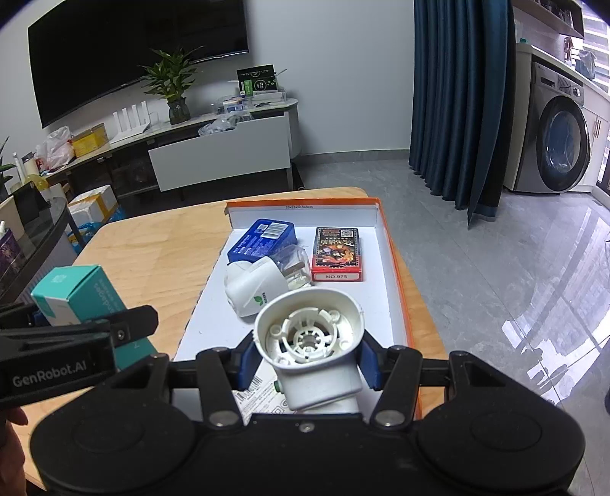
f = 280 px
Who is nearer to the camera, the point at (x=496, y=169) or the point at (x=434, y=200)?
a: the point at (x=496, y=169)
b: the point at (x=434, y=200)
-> a: the point at (x=496, y=169)
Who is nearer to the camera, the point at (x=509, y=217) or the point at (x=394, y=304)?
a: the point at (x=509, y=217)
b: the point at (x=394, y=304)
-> b: the point at (x=394, y=304)
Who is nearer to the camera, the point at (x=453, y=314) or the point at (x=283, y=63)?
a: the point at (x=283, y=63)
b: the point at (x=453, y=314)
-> b: the point at (x=453, y=314)
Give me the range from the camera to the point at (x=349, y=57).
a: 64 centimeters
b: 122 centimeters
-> b: 122 centimeters
